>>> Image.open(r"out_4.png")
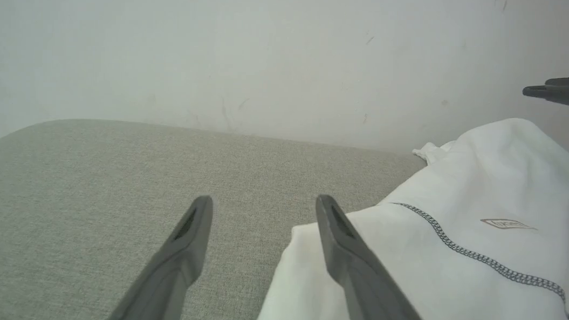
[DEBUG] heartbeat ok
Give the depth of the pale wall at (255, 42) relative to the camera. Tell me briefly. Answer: I'd say 435 mm.
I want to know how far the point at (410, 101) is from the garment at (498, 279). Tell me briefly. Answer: About 359 mm.
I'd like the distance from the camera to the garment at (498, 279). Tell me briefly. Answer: Depth: 170 mm.
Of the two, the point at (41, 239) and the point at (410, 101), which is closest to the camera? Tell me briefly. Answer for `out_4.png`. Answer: That would be the point at (41, 239).
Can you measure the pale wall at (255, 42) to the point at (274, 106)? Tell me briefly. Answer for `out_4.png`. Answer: 117 mm
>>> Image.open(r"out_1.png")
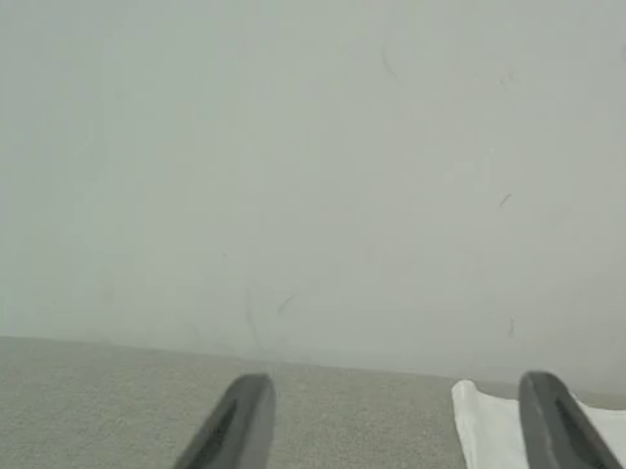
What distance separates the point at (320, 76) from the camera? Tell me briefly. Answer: 561 mm from the camera.
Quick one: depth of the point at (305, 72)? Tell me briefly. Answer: The depth is 563 mm.
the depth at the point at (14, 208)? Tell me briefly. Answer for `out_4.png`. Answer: 207 mm, roughly.
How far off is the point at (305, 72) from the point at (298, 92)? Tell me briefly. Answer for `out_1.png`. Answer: I'd say 18 mm.
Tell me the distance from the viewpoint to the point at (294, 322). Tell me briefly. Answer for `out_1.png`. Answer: Close to 649 mm.
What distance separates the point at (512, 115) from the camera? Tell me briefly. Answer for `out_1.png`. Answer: I'd estimate 539 mm.
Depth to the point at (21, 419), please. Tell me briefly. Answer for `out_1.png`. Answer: 413 mm.
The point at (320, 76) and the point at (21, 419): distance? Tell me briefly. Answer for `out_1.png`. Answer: I'd say 346 mm.
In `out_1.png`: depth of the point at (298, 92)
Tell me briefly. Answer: That's 570 mm.
